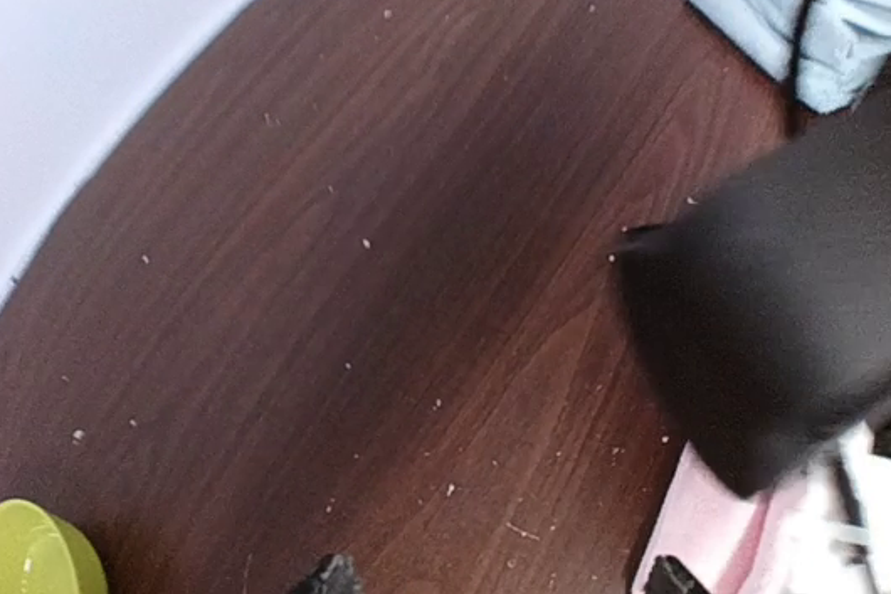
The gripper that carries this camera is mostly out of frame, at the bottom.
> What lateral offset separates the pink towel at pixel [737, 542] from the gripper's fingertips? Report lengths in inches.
right: 4.9 in
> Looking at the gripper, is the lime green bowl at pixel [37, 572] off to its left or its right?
left
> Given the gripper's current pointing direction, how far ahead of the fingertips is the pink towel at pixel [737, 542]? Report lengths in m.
0.117 m
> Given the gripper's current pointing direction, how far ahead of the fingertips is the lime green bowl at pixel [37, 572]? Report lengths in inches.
3.9 in
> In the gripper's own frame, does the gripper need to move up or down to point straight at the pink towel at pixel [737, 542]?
down
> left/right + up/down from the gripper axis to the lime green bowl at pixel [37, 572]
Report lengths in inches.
left: 12.3 in, then down: 7.7 in
